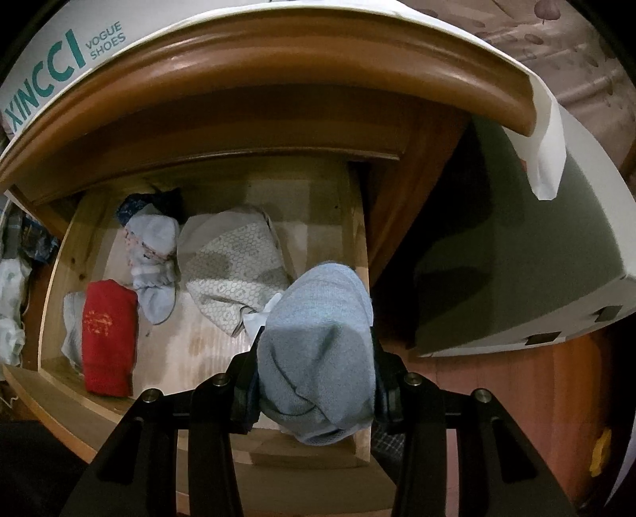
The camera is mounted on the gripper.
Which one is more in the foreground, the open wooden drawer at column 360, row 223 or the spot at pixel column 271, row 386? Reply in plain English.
From the camera's viewpoint, the closer of the open wooden drawer at column 360, row 223 and the spot at pixel column 271, row 386 is the spot at pixel column 271, row 386.
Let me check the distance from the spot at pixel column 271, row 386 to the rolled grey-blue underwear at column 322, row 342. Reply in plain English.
The segment joining the spot at pixel column 271, row 386 and the rolled grey-blue underwear at column 322, row 342 has a length of 0.026 m.
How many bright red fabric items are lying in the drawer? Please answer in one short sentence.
There is one bright red fabric item lying in the drawer.
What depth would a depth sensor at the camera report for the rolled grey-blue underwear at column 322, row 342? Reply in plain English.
The estimated depth of the rolled grey-blue underwear at column 322, row 342 from the camera is 0.088 m.
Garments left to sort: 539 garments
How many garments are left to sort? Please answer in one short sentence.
There are 539 garments left to sort.
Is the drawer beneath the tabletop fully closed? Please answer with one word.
No
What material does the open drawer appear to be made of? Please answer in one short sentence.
The open drawer appears to be made of wood.
